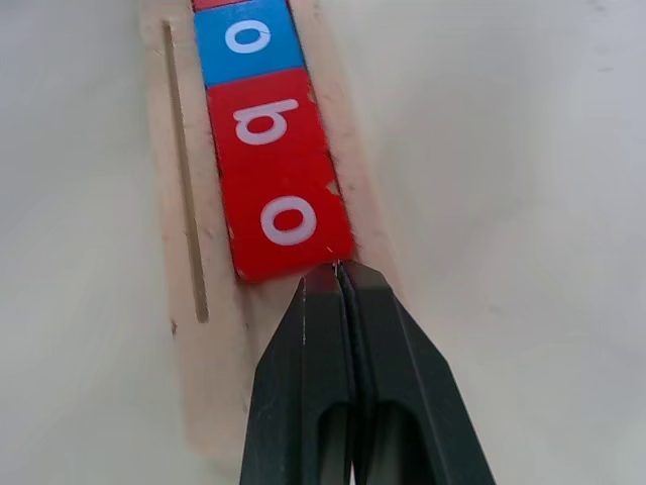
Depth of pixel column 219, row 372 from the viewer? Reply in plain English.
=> Roughly 0.092 m.
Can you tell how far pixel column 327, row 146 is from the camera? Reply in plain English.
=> The camera is 0.107 m from pixel column 327, row 146.
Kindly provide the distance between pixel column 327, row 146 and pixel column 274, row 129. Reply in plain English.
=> Approximately 0.015 m.
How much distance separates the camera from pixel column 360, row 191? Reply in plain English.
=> Its depth is about 0.108 m.
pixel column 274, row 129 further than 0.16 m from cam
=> No
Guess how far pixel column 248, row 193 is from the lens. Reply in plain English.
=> Approximately 0.103 m.
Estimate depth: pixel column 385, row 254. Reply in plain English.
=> About 0.105 m from the camera.
